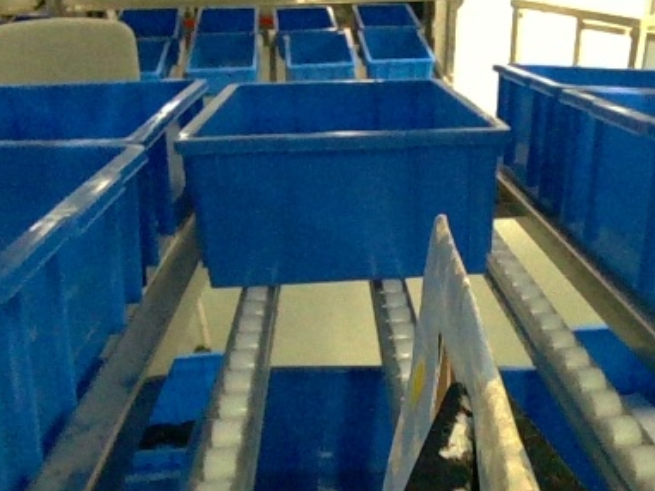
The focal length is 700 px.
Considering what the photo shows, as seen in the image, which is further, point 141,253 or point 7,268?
point 141,253

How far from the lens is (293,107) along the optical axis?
41.13 inches

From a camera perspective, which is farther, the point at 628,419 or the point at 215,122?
the point at 215,122

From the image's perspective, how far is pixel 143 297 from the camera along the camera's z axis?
675 mm

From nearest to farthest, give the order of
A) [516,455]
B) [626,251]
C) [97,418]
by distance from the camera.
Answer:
[516,455] → [97,418] → [626,251]

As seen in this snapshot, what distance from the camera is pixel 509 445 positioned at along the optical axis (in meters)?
0.072

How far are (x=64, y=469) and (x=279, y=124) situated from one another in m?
0.679

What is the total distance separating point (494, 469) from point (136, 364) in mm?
552

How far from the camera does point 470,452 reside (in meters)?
0.079

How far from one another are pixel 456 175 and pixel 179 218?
313 mm

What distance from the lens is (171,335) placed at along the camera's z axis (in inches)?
27.74

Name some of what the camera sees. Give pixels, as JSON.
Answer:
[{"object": "blue bins", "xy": [344, 177]}]

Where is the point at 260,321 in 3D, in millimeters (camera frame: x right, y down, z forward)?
(-71, 83, 768)

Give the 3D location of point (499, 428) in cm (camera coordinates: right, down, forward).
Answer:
(1.9, 2.0, 7.5)

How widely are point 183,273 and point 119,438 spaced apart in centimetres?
26.5

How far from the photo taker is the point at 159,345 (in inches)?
25.78

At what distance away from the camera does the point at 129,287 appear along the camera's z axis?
2.151 feet

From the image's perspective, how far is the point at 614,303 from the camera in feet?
2.154
